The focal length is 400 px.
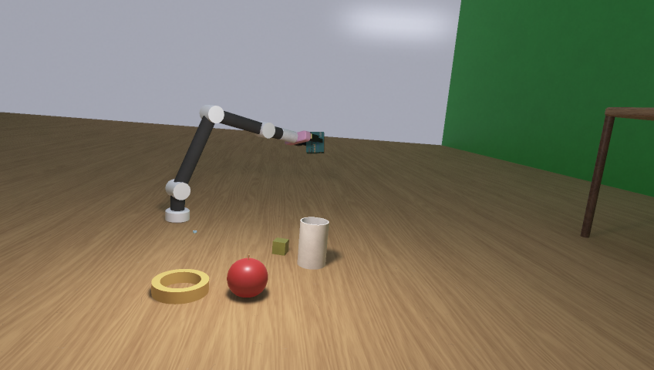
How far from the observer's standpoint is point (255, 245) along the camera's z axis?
1074 millimetres

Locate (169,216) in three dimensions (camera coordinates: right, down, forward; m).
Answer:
(-0.472, 0.094, 1.199)

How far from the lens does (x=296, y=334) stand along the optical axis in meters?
0.670

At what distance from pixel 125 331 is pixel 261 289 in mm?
239

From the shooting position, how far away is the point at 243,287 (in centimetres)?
75.0

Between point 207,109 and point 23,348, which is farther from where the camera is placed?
point 207,109

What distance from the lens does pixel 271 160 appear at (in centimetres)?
271.9

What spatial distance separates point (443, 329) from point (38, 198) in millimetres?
1351

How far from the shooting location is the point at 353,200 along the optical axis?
5.614 ft

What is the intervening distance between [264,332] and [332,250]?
0.437 metres

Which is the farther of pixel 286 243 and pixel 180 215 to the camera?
pixel 180 215

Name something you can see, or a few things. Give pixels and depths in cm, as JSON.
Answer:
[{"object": "box", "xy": [316, 145], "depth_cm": 154.7}, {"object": "mug", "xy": [312, 243], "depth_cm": 93.4}, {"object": "block", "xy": [280, 246], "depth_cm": 101.6}]

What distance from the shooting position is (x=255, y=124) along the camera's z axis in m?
1.332

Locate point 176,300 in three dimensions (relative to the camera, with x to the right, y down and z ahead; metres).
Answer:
(-0.277, 0.212, 0.734)

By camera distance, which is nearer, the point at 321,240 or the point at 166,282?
the point at 166,282

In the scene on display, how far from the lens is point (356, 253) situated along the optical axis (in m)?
1.075

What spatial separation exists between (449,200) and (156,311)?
1473mm

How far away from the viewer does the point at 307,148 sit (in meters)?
1.547
